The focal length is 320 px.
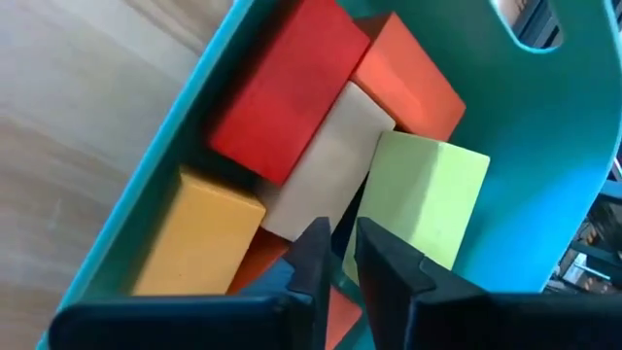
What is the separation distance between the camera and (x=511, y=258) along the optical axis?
0.134m

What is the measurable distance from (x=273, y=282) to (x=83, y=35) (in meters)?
0.099

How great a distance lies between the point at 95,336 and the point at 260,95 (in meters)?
0.075

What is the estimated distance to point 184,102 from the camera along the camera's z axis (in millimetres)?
70

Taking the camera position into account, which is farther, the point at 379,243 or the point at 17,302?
the point at 17,302

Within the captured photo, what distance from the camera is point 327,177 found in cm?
12.0

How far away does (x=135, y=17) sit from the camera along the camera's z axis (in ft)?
0.341

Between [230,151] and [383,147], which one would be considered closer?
[230,151]

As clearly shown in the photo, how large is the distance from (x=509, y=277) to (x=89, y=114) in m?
0.171

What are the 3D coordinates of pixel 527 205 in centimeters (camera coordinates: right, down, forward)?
(9.1, 1.3, 13.5)

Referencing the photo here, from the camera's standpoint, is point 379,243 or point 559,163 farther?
point 559,163

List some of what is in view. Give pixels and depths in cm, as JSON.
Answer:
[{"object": "teal tray", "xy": [544, 145], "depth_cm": 13.1}]

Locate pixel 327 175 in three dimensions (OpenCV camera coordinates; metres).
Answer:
(0.004, 0.000, 0.120)

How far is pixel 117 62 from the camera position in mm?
105

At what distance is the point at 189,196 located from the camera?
9.0cm

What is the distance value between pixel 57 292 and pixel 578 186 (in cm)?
20.3

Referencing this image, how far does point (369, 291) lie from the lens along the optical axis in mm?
87

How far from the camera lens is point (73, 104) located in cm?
10.2
